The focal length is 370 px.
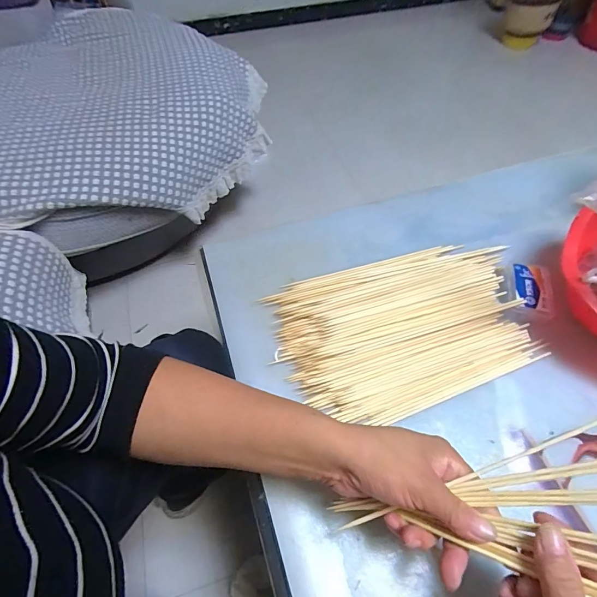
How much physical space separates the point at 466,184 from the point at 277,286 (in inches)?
15.06

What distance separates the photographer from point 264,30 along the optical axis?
7.821 feet

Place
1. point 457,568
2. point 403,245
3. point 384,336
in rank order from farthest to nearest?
point 403,245 > point 384,336 > point 457,568

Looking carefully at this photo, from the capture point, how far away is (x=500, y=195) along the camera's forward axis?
61.6cm

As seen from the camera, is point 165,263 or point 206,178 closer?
point 206,178

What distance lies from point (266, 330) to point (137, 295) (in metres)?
0.741

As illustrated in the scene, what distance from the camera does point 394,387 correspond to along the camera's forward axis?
41.5 centimetres

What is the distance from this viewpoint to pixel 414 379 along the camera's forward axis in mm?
421

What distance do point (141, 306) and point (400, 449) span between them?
96.8cm

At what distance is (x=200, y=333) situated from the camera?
0.457 meters

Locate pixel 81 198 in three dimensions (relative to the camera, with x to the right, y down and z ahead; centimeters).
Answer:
(-44.4, -20.5, 75.1)

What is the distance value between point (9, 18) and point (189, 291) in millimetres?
1076

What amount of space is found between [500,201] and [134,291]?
946mm

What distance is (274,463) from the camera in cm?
29.8

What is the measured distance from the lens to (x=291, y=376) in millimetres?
431

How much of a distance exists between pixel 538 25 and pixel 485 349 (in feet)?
8.241

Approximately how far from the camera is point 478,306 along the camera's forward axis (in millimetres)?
472

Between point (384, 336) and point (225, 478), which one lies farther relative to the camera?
point (225, 478)

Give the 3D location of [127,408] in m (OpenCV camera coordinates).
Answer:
(-0.168, 0.108, 0.361)

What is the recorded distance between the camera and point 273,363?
444 millimetres

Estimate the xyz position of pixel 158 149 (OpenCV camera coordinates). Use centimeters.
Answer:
(-32.6, -34.8, 85.5)

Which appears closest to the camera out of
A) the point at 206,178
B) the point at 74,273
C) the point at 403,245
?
the point at 403,245

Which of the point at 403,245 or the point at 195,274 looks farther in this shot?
the point at 195,274
